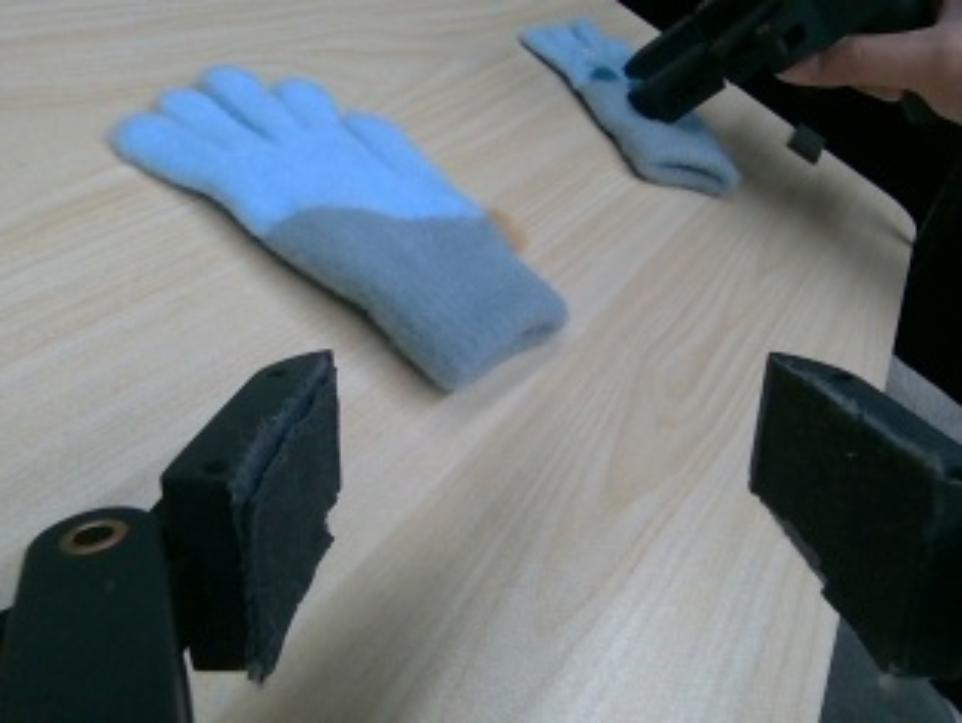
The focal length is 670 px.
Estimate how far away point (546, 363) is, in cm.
20.0
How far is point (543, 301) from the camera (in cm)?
19.2
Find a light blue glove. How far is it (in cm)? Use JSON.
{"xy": [320, 179], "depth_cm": 19.3}
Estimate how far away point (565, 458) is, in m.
0.180
